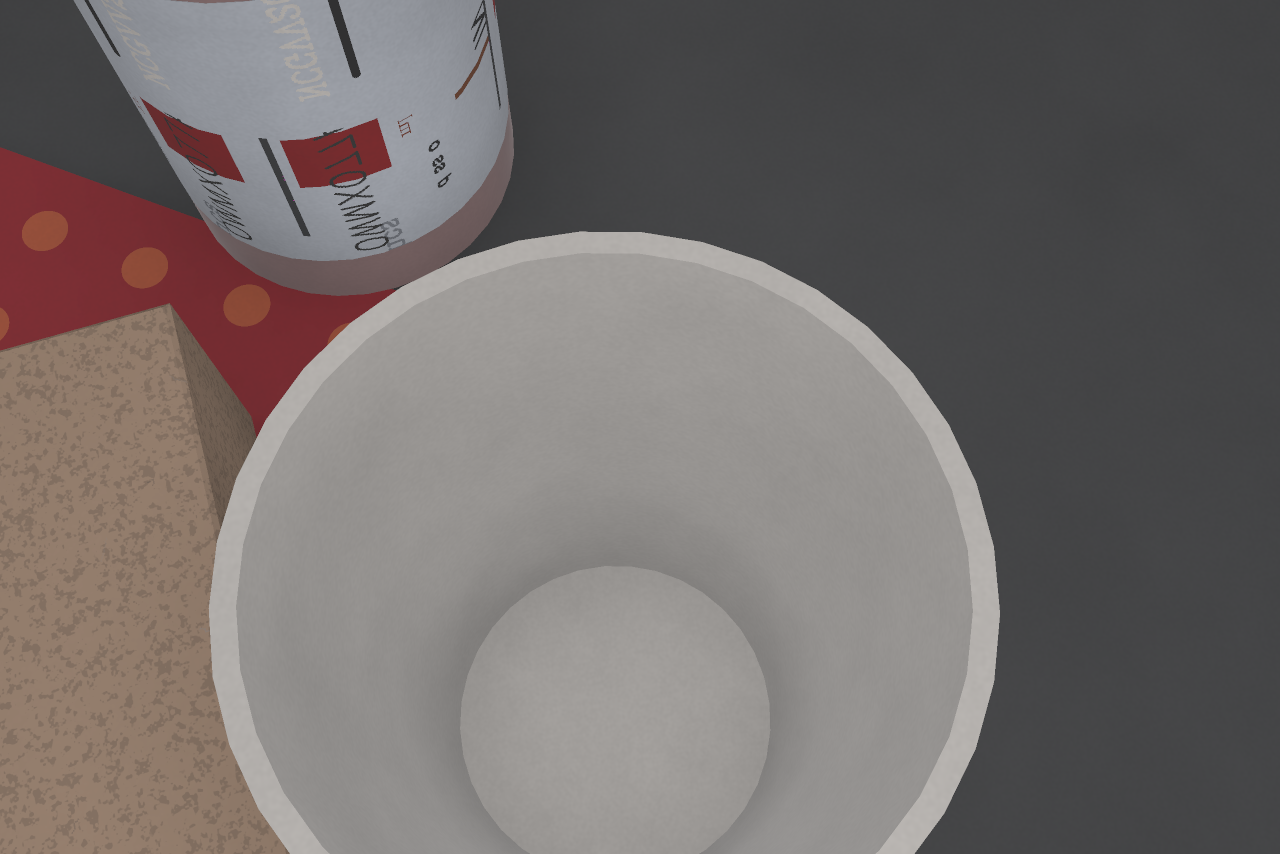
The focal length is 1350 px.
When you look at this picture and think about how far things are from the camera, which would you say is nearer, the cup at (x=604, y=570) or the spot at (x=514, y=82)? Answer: cup at (x=604, y=570)
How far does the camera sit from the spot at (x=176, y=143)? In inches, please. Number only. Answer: 9.1
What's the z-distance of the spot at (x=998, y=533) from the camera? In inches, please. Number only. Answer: 10.2
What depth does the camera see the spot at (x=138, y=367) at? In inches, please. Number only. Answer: 8.3
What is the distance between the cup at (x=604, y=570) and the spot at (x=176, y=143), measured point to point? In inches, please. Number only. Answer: 4.2
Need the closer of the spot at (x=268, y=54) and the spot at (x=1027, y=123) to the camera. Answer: spot at (x=268, y=54)
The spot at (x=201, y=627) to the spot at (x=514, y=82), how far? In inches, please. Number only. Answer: 5.8
